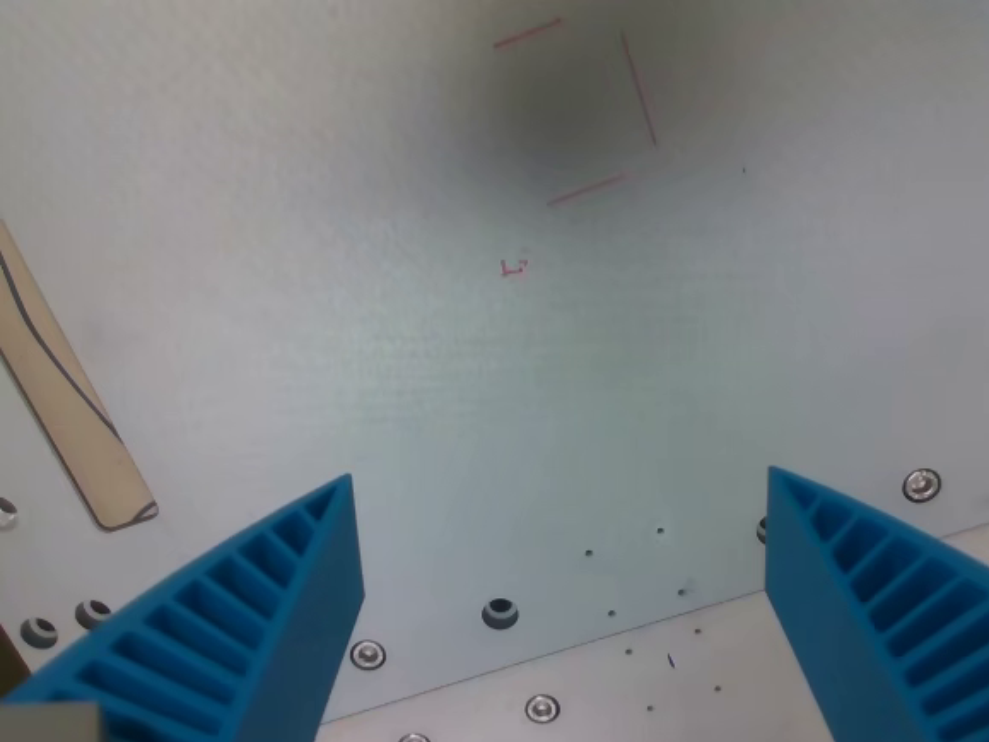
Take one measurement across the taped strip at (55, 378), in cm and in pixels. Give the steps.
Actual size: about 2.2 cm
Opposite edges: (24, 396), (81, 365)
Size in the image = sqrt((81 - 24)^2 + (396 - 365)^2) = 65 px
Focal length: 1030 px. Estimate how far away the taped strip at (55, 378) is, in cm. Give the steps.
Distance = focal length * actual size / size in the image = 1030 * 2.2 / 65 = 34.9 cm
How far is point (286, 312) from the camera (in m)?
0.329
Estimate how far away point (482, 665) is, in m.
0.388
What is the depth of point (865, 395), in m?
0.346
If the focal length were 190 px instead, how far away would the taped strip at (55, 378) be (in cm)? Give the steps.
Distance = focal length * actual size / size in the image = 190 * 2.2 / 65 = 6.4 cm
